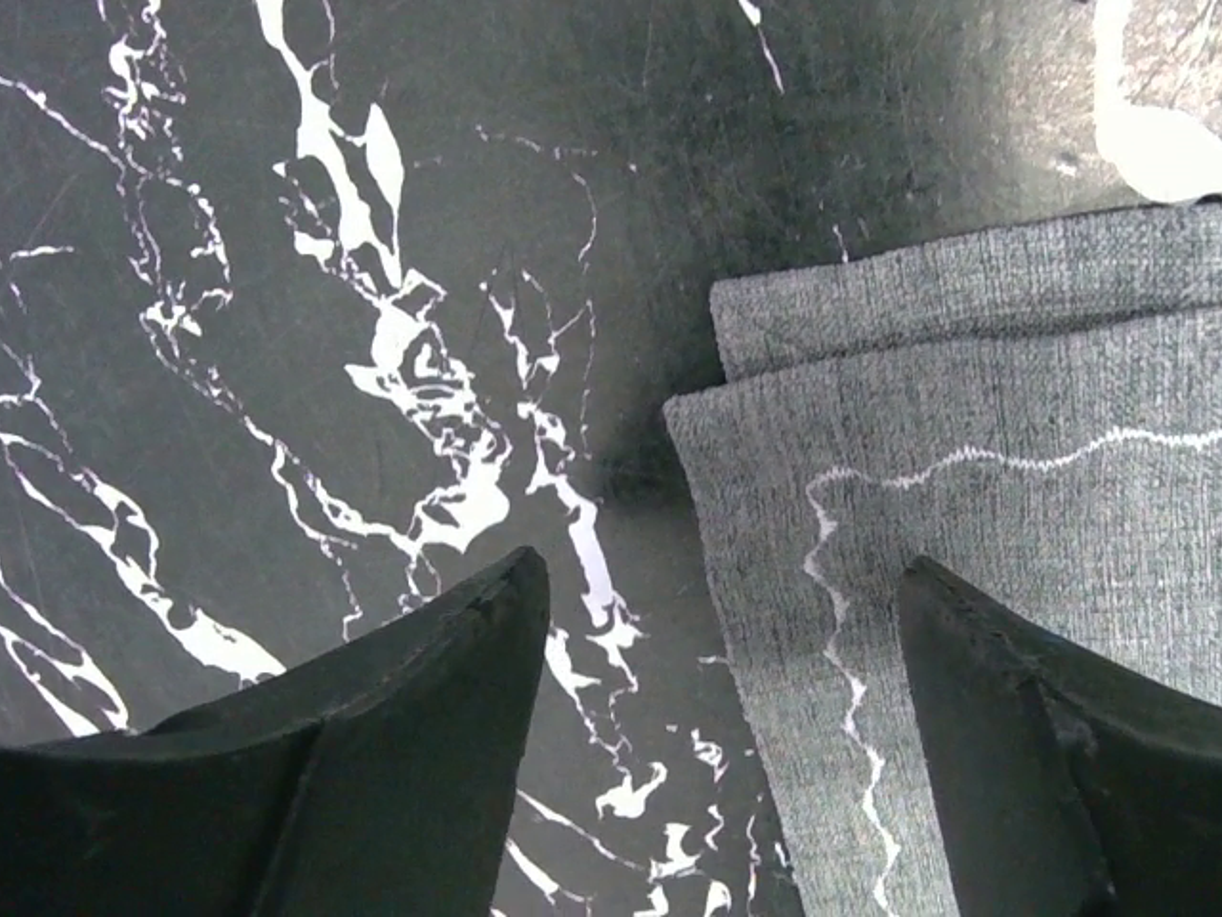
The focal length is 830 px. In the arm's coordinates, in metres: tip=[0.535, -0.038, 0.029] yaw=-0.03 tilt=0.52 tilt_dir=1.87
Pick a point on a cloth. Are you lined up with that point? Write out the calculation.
Cloth: pixel (1196, 415)
Spot straight below the gripper: (730, 539)
Gap right in the picture ≈ 0.077 m
Gap up in the picture ≈ 0.030 m
Picture right, in the arm's axes = (cos(yaw), sin(yaw)) = (cos(-0.03), sin(-0.03)) = (1.000, -0.030)
Picture up, in the arm's axes = (-sin(yaw), cos(yaw)) = (0.030, 1.000)
Move = gap right · picture right + gap up · picture up = 0.077 · (1.000, -0.030) + 0.030 · (0.030, 1.000) = (0.078, 0.028) m
Target = tip + move = (0.535, -0.038) + (0.078, 0.028) = (0.613, -0.010) m
Length of the move = √(0.078² + 0.028²) = 0.083 m
Lined up (within 0.02 m)? 0.083 ≥ 0.02, so no
